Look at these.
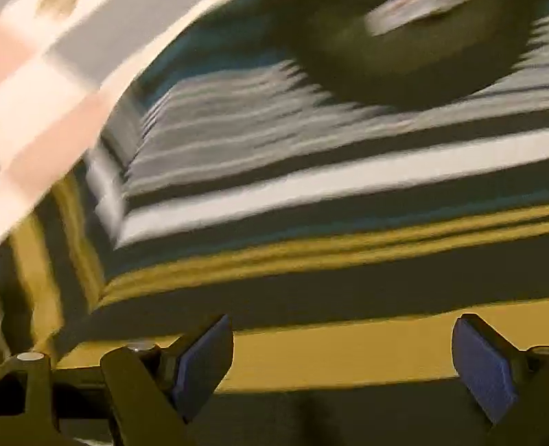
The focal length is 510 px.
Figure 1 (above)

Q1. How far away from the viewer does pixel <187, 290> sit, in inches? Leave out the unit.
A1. 10.0

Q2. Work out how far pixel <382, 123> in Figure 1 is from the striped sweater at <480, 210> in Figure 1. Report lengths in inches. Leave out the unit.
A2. 2.8

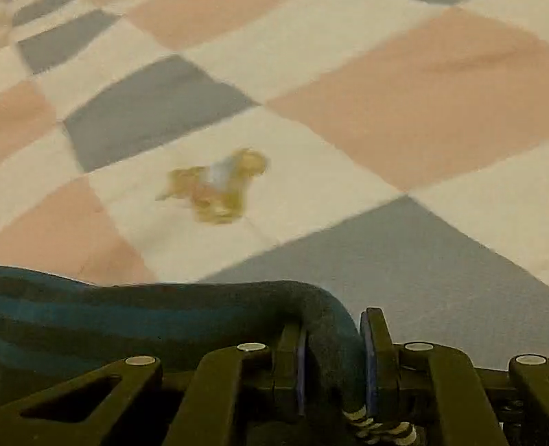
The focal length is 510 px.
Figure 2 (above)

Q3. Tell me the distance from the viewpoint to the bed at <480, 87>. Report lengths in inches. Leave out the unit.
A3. 8.9

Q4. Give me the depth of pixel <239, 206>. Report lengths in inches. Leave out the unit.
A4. 10.2

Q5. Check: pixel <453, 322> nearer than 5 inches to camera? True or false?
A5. false

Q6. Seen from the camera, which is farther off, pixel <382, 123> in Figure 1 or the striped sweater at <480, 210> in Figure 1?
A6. pixel <382, 123> in Figure 1

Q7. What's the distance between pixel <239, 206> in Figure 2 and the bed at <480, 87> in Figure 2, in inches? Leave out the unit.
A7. 5.2

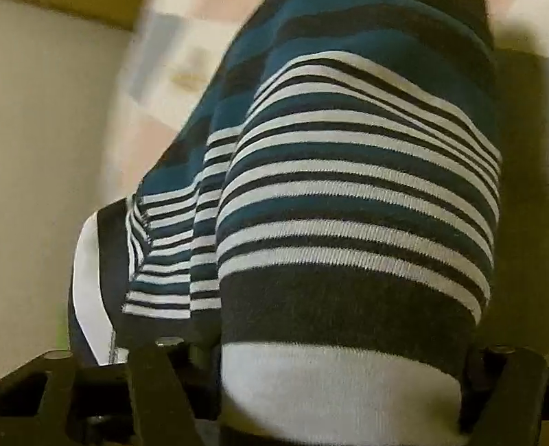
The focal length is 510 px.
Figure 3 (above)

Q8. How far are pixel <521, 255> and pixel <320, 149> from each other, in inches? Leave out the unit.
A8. 3.8

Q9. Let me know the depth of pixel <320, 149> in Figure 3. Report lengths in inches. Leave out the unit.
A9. 3.9

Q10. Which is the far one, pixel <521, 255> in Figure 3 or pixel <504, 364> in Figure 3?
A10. pixel <521, 255> in Figure 3

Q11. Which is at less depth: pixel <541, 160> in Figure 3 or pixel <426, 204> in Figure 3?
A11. pixel <426, 204> in Figure 3

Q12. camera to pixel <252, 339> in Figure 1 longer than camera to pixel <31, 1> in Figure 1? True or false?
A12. false

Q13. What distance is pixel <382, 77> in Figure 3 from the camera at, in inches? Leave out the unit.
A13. 4.0

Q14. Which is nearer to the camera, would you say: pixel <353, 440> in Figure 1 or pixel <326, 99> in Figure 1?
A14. pixel <353, 440> in Figure 1

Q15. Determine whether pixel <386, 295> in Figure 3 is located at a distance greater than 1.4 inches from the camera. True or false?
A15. true

